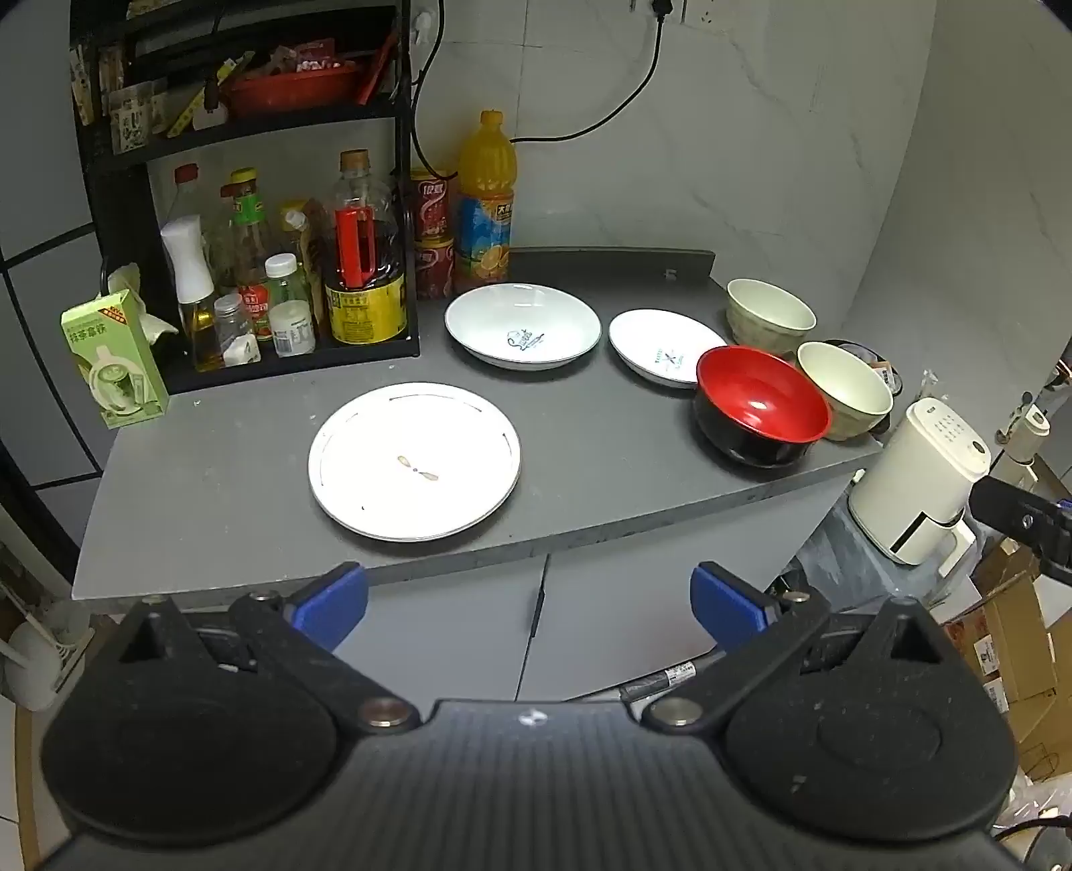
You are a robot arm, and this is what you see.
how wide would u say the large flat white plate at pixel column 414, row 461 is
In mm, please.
198 mm.
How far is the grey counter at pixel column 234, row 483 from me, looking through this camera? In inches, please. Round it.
17 in.
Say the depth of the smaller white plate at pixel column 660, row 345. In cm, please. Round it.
67 cm.
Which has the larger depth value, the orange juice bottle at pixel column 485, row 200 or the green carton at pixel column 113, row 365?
The orange juice bottle.
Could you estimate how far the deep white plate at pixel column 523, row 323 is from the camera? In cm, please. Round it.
67 cm.
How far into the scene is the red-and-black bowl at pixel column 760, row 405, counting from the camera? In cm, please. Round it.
56 cm.
